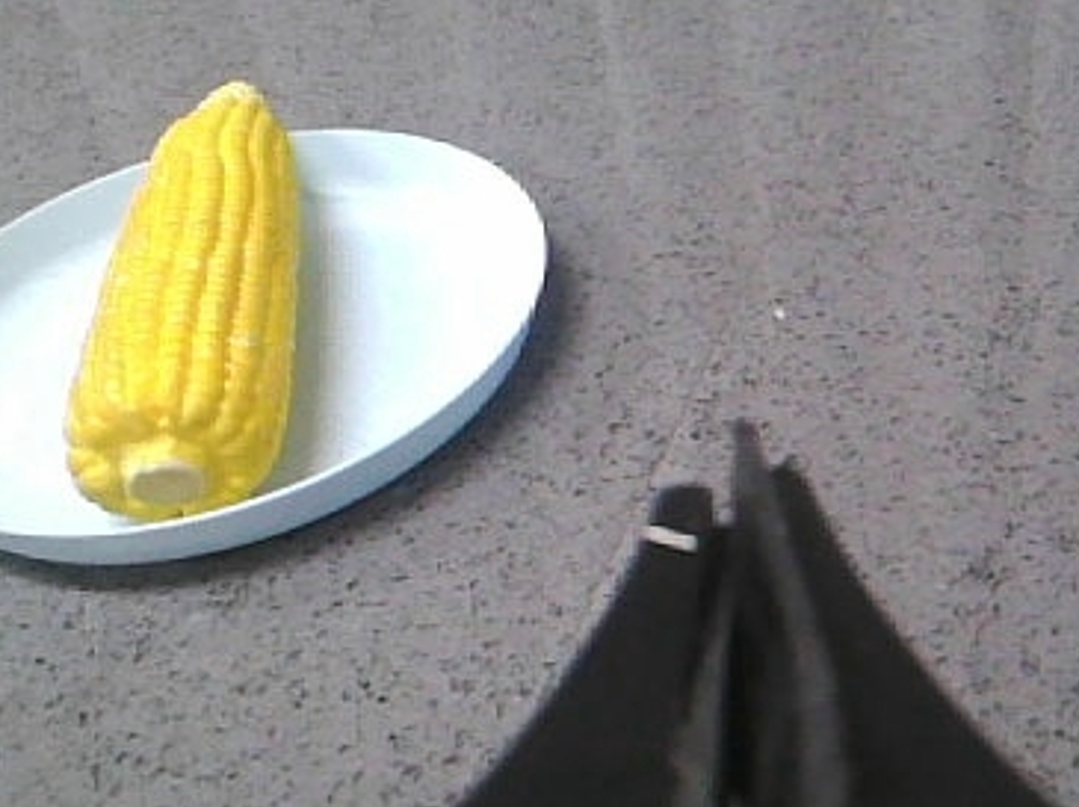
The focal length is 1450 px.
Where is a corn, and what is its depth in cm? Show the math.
Pixel: (184, 373)
Opposite edges: (104, 276), (294, 331)
Size in pixels = √((294 - 104)² + (331 - 276)²) = 198 px
True size ≈ 5.1 cm
Distance from the camera = focal length × true size / size in pixels = 1450 × 5.1 / 198 = 37.3 cm
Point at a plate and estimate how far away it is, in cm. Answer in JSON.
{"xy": [421, 249], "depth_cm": 45.7}
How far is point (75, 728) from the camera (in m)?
0.315
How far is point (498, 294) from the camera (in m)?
0.426
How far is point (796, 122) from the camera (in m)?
0.512
